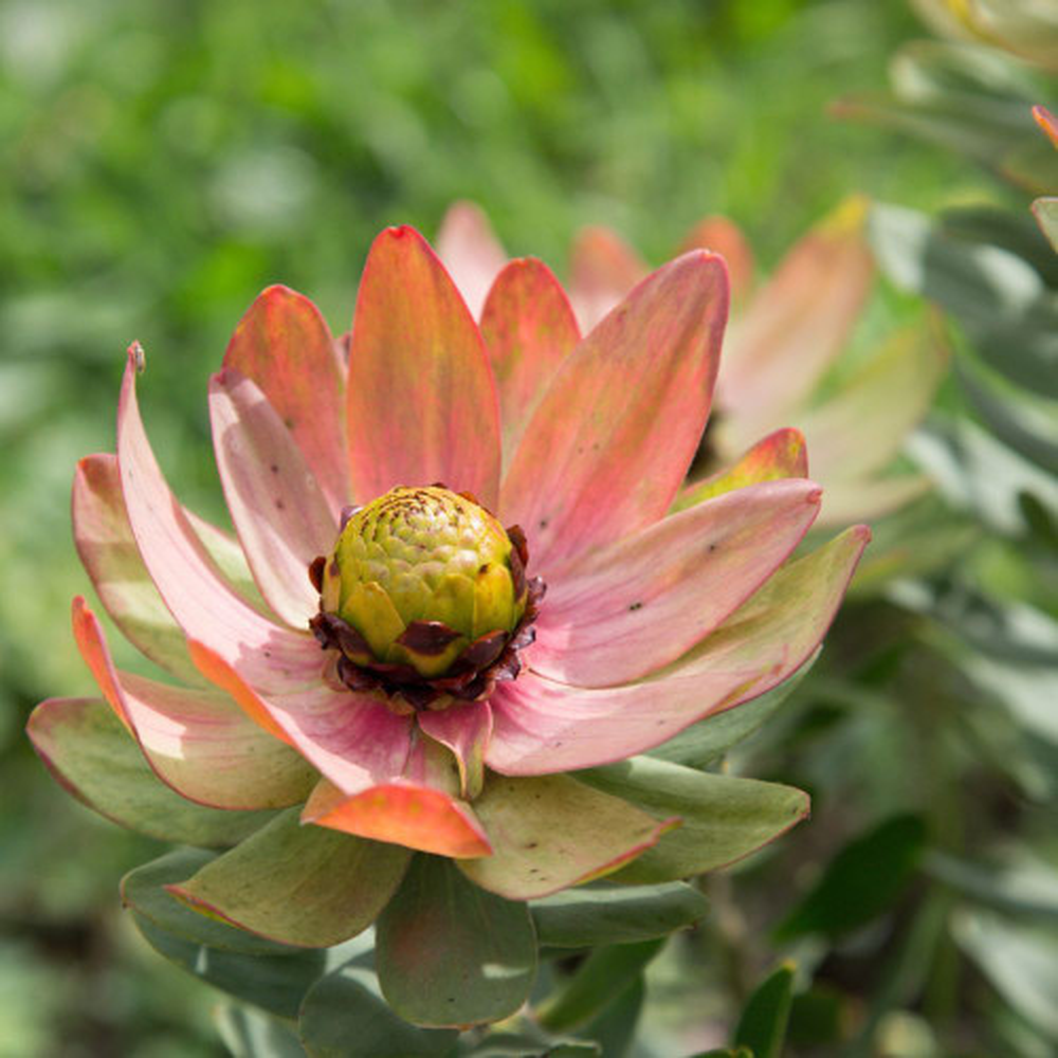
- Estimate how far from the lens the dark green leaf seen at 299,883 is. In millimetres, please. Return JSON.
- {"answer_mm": 241}
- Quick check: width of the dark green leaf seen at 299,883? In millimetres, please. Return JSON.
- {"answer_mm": 15}
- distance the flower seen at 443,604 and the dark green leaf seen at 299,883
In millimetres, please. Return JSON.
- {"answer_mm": 36}
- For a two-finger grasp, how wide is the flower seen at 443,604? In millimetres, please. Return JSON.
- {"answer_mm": 94}
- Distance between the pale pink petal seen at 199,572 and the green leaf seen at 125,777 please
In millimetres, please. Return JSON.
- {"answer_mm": 25}
